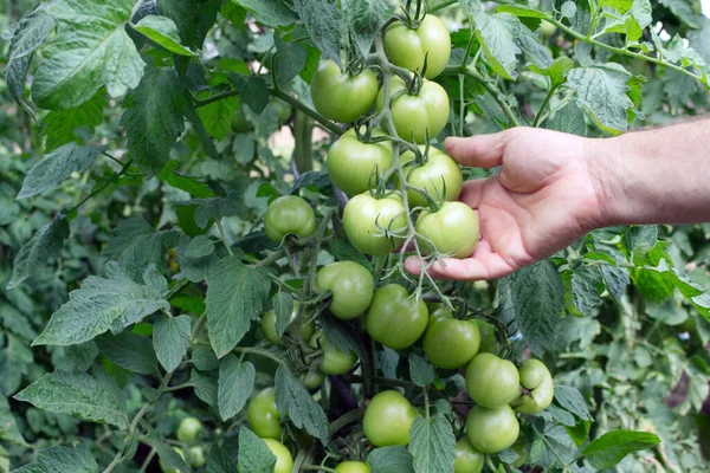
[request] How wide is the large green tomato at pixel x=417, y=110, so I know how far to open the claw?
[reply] 61 millimetres
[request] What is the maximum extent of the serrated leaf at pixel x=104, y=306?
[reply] 125 millimetres
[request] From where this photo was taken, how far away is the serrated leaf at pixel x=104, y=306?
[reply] 882 millimetres
